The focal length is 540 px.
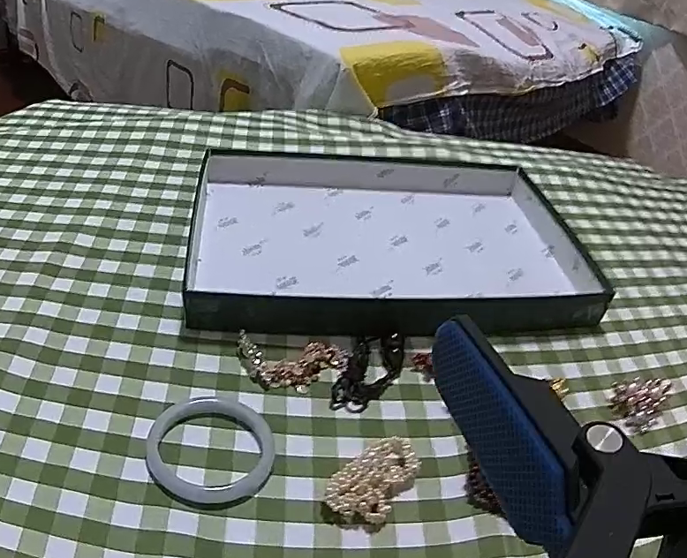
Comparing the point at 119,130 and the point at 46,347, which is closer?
the point at 46,347

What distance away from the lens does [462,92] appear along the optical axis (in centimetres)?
88.7

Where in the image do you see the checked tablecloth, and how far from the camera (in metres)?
(34,238), 0.396 metres

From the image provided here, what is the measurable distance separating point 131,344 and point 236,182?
228 mm

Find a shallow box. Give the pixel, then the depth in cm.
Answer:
(395, 308), 36.4 cm

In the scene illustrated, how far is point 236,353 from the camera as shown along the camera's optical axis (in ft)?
1.14

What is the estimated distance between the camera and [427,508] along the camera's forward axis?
0.922 feet

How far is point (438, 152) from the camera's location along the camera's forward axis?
614 millimetres

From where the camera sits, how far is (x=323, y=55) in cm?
70.4

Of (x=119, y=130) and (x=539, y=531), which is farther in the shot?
(x=119, y=130)

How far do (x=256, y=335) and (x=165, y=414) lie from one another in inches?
3.55

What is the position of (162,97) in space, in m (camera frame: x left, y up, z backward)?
(0.365, 0.368, -1.019)

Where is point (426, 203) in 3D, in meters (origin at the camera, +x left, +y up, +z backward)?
(-0.083, 0.072, -0.533)

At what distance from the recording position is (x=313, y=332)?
0.37 m

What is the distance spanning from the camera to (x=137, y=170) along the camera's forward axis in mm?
506

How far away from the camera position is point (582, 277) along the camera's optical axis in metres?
0.45

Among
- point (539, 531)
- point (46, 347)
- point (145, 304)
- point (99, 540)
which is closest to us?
point (539, 531)

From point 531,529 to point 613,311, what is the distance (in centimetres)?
41.4

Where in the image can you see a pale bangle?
(211,446)

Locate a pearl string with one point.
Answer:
[374,481]

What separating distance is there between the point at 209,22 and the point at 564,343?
77.4 centimetres
